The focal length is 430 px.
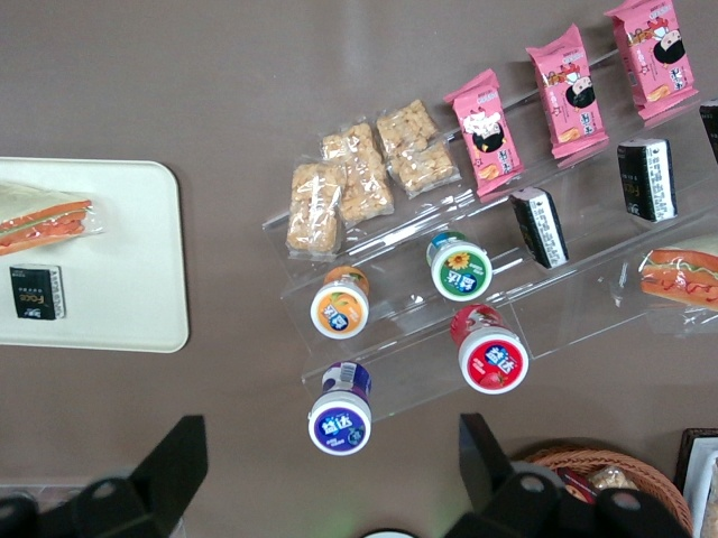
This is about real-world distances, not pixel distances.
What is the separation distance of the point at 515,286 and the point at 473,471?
0.49m

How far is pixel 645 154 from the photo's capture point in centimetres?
39.1

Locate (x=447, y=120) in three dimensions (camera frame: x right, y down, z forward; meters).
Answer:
(0.101, -0.183, 0.527)

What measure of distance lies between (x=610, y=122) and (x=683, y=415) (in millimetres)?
425

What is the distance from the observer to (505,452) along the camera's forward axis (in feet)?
2.08

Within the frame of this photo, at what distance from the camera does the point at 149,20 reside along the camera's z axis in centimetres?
51.7

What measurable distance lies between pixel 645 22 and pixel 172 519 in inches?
22.01

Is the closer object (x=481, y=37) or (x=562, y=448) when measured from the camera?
(x=481, y=37)

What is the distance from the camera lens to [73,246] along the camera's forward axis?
588 millimetres

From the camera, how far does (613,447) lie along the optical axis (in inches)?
24.60

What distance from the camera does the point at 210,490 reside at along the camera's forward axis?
2.227ft

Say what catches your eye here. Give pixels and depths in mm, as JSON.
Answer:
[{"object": "green gum", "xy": [460, 269], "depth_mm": 398}, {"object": "black packet", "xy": [537, 226], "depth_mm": 415}, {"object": "orange-lidded bottle", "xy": [340, 304], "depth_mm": 410}, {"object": "blue-lidded bottle", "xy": [340, 417], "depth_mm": 371}, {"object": "tray", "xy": [123, 247], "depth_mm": 585}]

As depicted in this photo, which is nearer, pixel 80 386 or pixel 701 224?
pixel 701 224

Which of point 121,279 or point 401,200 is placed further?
point 121,279

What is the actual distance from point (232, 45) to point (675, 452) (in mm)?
821

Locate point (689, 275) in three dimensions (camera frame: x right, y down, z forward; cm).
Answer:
(28.1, 0.5, 37.0)

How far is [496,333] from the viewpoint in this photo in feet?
1.15

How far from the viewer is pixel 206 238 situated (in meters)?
0.58
